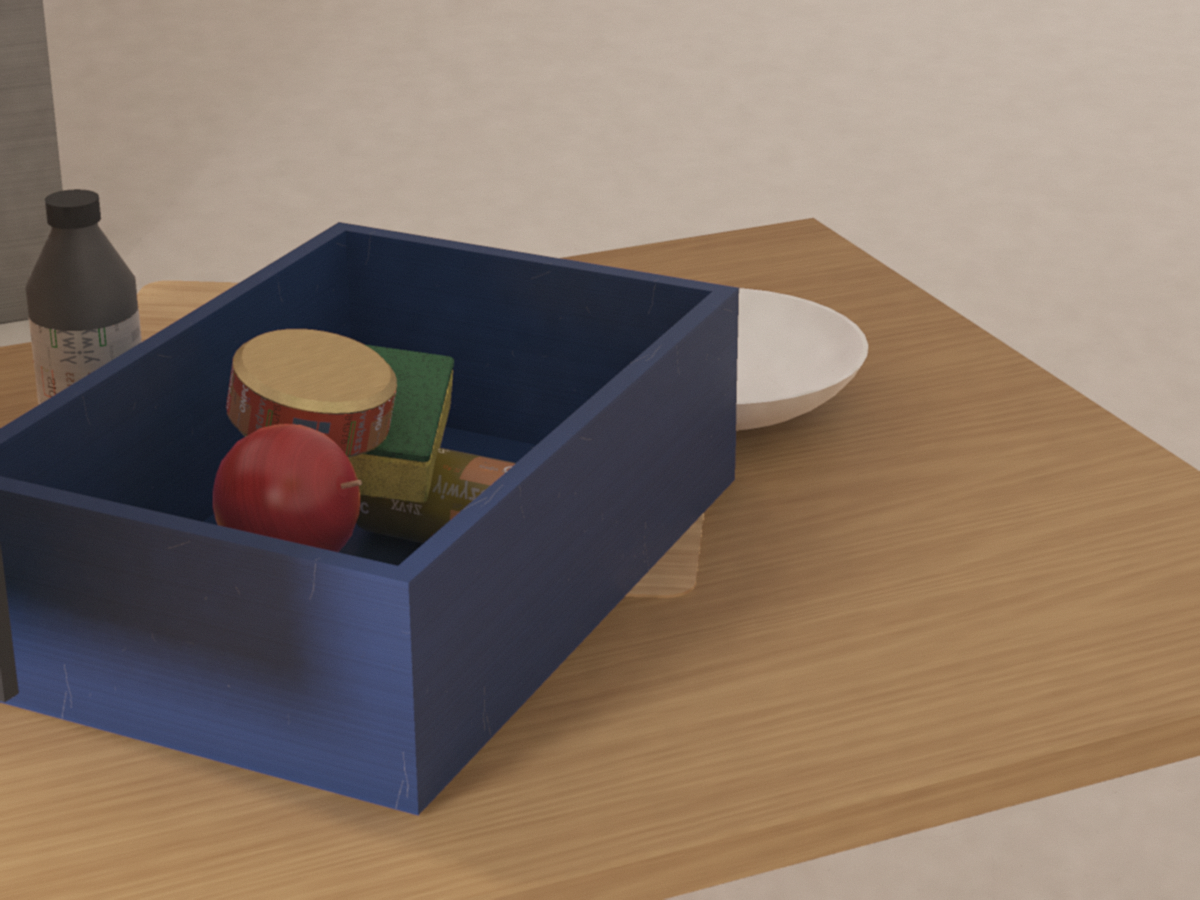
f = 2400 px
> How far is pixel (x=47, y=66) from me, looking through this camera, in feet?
Approx. 11.4 ft.
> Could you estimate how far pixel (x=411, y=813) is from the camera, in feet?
Approx. 3.6 ft.
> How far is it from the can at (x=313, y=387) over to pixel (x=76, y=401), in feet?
Approx. 0.4 ft.
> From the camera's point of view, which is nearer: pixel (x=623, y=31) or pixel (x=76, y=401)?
Pixel (x=76, y=401).
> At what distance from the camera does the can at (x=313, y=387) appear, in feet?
Approx. 4.0 ft.
